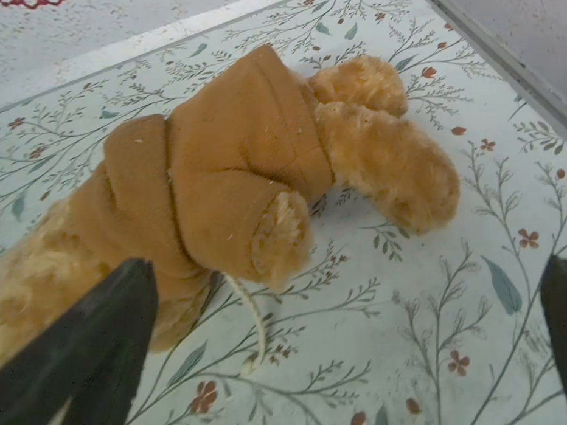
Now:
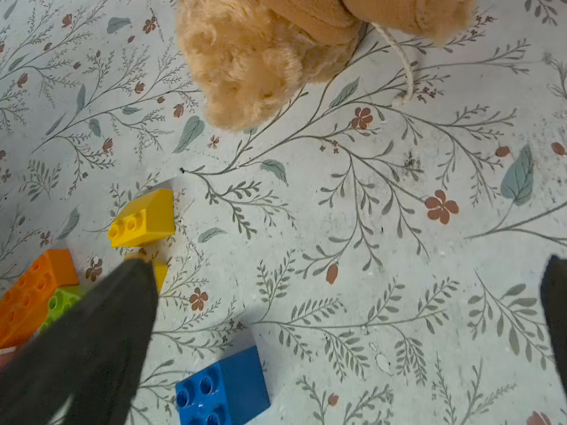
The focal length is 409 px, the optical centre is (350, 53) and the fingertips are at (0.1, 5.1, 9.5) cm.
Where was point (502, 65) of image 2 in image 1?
[355, 309]
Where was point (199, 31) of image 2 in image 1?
[10, 295]
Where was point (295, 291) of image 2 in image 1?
out of view
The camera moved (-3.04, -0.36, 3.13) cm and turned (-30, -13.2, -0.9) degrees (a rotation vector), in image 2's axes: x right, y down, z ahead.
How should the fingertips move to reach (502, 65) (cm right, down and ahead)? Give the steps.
Same point in image 1: (355, 309)
Lens distortion: small
Corrected for the turn = (355, 309) rotated by (30, 13.2, 0.9) degrees = (443, 71)
Shift in x = 443 - 502 = -59 px
Pixels from centre = 443 - 350 = 93 px
Depth = (focal length · move right - pixels from centre · move ahead) / shift = (409 · (-3.04) - 93 · 3.13) / (-59) = (-1243.36 - 291.09) / (-59) = -1534.45 / (-59) = 26.0 cm
Right of the camera = (x - centre x) · depth / focal length = (502 - 350) · 26.0 / 409 = 9.7 cm
Down from the camera = (y - centre y) · depth / focal length = (65 - 53) · 26.0 / 409 = 0.8 cm
From the fingertips = (right, down, depth) - fingertips = (9.7, 0.8, 26.0) - (0.1, 5.1, 9.5) = (9.6, -4.3, 16.5) cm
Would the fingertips close on that exact spot? no
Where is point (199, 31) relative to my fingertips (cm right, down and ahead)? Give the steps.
Same point in image 1: (10, 295)
Lens distortion: small, but non-square pixels can throw off triangulation
Estimated depth ≈ 24.9 cm
Right of the camera = (x - centre x) · depth / focal length = (199 - 350) · 24.9 / 409 = -9.2 cm
Down from the camera = (y - centre y) · depth / focal length = (31 - 53) · 24.9 / 409 = -1.3 cm
From the fingertips = (right, down, depth) - fingertips = (-9.2, -1.3, 24.9) - (0.1, 5.1, 9.5) = (-9.3, -6.4, 15.4) cm
Would the fingertips close on that exact spot? no
